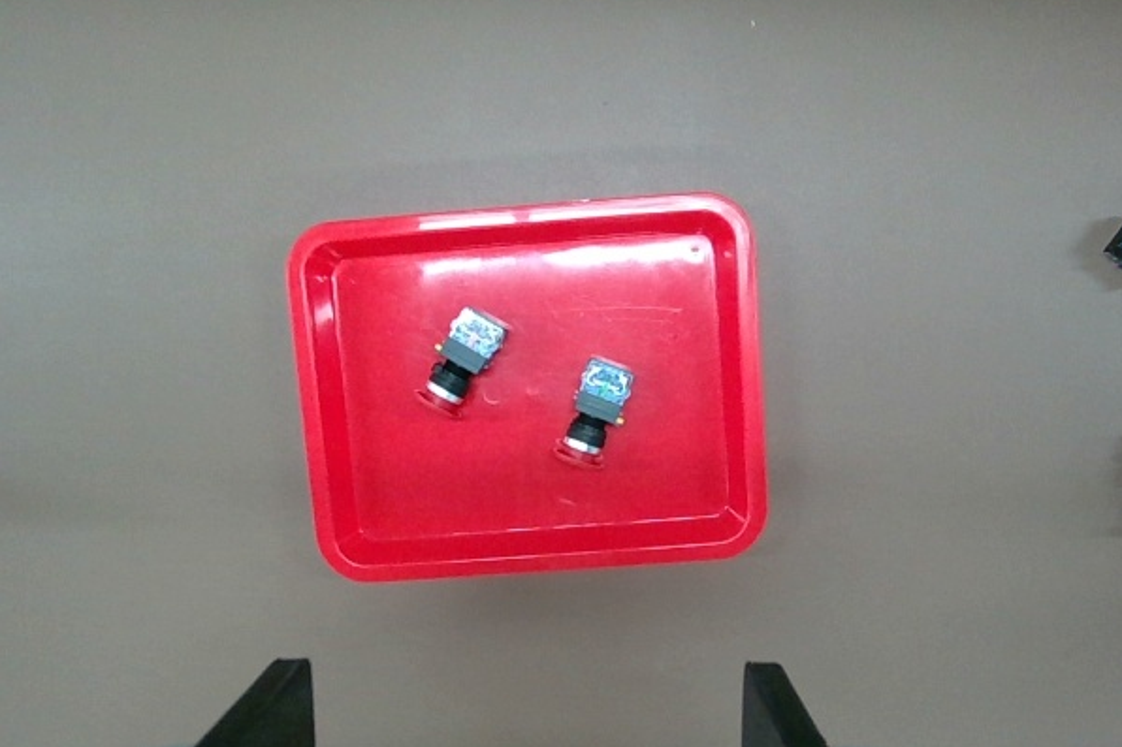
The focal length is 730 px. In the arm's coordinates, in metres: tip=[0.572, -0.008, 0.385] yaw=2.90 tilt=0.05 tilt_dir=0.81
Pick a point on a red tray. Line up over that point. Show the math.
Red tray: pixel (635, 281)
Going straight down, the gripper lands at: (575, 420)
Offset right in the picture ≈ 0.045 m
Offset up in the picture ≈ 0.100 m
Picture right, in the arm's axes = (cos(yaw), sin(yaw)) = (cos(2.90), sin(2.90)) = (-0.971, 0.239)
Picture up, in the arm's axes = (-sin(yaw), cos(yaw)) = (-0.239, -0.971)
Move = offset right * picture right + offset up * picture up = 0.045 * (-0.971, 0.239) + 0.100 * (-0.239, -0.971) = (-0.068, -0.086) m
Target = tip + move = (0.572, -0.008) + (-0.068, -0.086) = (0.504, -0.094) m
Length of the move = sqrt((-0.068)^2 + (-0.086)^2) = 0.110 m
Lined up already (within 0.02 m)? 0.110 >= 0.02, so no
